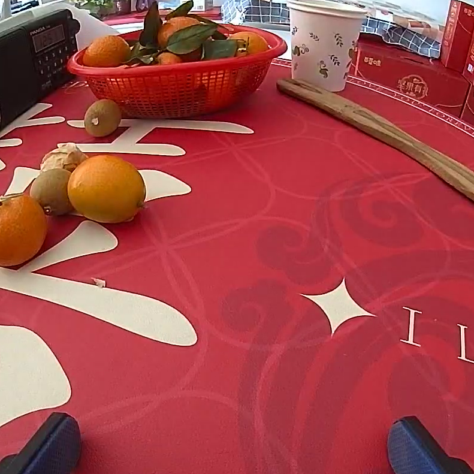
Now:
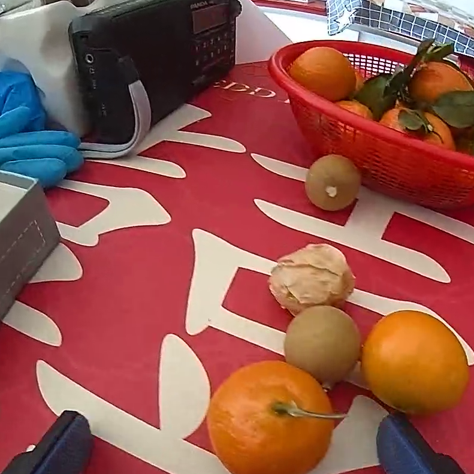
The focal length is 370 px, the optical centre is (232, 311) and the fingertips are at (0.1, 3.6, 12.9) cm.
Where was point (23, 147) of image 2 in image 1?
out of view
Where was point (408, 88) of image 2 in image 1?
[155, 42]
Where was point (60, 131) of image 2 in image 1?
out of view
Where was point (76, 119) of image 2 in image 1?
out of view
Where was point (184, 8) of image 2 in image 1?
[26, 35]
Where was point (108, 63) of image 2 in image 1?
out of view
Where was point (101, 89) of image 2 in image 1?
out of view
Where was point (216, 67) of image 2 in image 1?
[60, 73]
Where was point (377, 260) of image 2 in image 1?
[127, 154]
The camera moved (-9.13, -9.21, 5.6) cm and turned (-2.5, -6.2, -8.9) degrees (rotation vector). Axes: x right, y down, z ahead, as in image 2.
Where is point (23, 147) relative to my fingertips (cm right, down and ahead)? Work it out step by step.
In image 1: out of view, so can't triangulate
Depth by eye ≈ 16.8 cm
Right of the camera ≈ -11.7 cm
Down from the camera ≈ -9.2 cm
Offset = (right, down, depth) - fingertips = (-11.7, -9.2, 16.8) - (0.1, 3.6, 12.9) = (-11.8, -12.8, 3.9) cm
Between the fingers? no
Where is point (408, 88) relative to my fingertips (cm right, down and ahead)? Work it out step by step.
In image 1: (155, 42)
Lens distortion: too large to triangulate
Depth by eye ≈ 14.7 cm
Right of the camera ≈ 8.9 cm
Down from the camera ≈ -11.3 cm
Offset = (right, down, depth) - fingertips = (8.9, -11.3, 14.7) - (0.1, 3.6, 12.9) = (8.8, -14.9, 1.8) cm
Between the fingers? no
